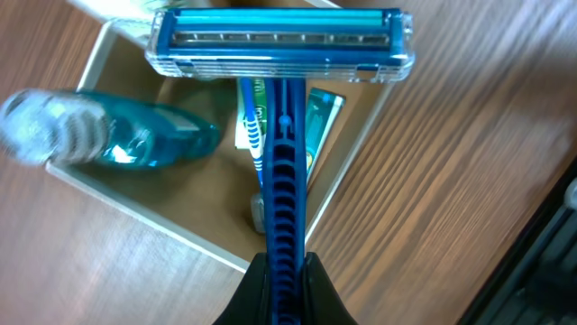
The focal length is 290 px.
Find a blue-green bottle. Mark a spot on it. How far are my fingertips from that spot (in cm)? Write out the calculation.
Where the fingertips would meet: pixel (285, 267), depth ≈ 9.5 cm
Blue-green bottle: pixel (63, 126), depth ≈ 12.7 cm
Ahead = object depth - fingertip depth = 12.7 - 9.5 = 3.2 cm
Right of the fingertips ≈ -9.8 cm
Down from the fingertips ≈ -5.0 cm
Total distance = sqrt(ahead^2 + right^2 + down^2) = sqrt(3.2^2 + (-9.8)^2 + (-5.0)^2) = 11.5 cm
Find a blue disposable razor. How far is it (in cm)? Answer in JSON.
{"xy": [285, 45], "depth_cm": 6.2}
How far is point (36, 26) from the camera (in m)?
0.292
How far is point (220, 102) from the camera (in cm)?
29.1
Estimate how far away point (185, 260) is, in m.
0.314
